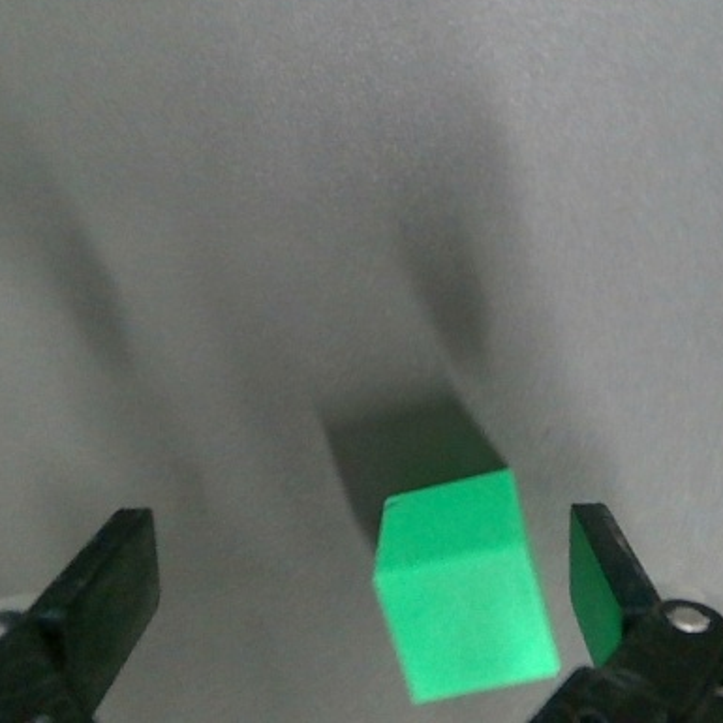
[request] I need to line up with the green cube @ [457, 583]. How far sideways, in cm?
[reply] right: 2.1 centimetres
